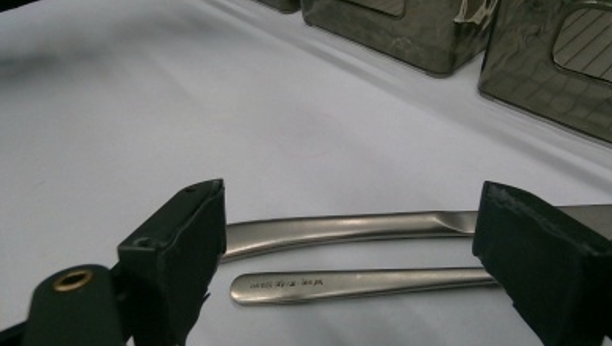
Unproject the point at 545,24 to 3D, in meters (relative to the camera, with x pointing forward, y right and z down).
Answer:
(0.156, 0.112, -0.070)

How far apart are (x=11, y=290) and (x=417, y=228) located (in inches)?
7.23

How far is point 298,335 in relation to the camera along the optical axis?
124 millimetres

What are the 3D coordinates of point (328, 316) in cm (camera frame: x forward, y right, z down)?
(12.7, 0.8, 5.4)

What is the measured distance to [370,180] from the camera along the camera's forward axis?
0.556ft

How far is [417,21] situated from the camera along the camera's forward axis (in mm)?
207

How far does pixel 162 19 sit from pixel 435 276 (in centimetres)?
36.4

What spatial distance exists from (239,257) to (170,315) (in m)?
0.086

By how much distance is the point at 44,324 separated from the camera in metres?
0.052

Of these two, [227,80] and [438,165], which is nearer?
[438,165]

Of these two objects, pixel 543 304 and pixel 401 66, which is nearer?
pixel 543 304

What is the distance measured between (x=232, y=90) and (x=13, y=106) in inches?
7.25

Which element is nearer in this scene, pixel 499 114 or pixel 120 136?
pixel 499 114

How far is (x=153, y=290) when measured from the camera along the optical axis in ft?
0.209

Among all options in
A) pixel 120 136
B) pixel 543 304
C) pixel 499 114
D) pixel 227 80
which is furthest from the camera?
pixel 227 80

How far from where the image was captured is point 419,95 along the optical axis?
21.0 centimetres

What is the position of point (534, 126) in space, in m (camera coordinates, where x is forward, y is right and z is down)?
(0.179, 0.123, -0.025)

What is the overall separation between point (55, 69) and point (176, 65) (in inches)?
4.82

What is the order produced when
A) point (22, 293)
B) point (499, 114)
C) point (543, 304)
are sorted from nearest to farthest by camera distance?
point (543, 304) < point (22, 293) < point (499, 114)

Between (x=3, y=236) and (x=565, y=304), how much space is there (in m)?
0.239

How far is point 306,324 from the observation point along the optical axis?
0.415 ft

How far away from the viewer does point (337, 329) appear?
0.124 metres

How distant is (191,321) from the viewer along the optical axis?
75mm
